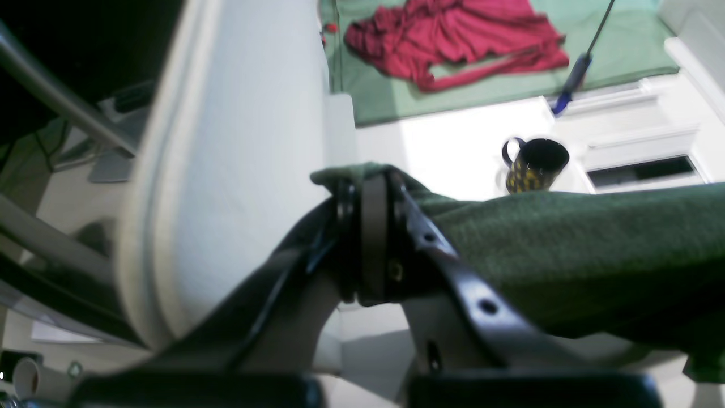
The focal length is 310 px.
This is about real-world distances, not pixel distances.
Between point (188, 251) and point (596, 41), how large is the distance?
1018 millimetres

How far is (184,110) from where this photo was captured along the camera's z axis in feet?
0.549

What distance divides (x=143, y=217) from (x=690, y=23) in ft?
3.686

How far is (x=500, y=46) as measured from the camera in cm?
79.2

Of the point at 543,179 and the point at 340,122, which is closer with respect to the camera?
the point at 543,179

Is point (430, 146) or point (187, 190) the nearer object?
point (187, 190)

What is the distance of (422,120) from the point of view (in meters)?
0.731

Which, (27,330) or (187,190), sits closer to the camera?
(187,190)

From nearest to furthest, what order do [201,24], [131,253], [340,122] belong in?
[131,253]
[201,24]
[340,122]

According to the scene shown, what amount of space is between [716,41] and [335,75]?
0.873m

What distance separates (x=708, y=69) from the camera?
684mm

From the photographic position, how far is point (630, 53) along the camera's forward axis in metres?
0.742

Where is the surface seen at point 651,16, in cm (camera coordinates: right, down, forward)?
(74.1, -49.7, 78.7)

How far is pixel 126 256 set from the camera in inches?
5.22

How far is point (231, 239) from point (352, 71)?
2.440 ft

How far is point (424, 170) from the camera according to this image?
667 millimetres

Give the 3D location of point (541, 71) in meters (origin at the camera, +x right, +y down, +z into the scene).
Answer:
(0.427, -0.335, 0.755)

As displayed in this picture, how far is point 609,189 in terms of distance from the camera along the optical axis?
61.1 cm

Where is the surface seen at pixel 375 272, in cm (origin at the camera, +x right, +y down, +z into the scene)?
(0.2, 2.1, 9.8)

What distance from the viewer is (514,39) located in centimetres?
79.6

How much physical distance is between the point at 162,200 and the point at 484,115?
72.1 cm

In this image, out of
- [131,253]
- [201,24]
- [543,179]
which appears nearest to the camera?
[131,253]

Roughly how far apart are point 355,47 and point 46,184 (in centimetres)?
101.2
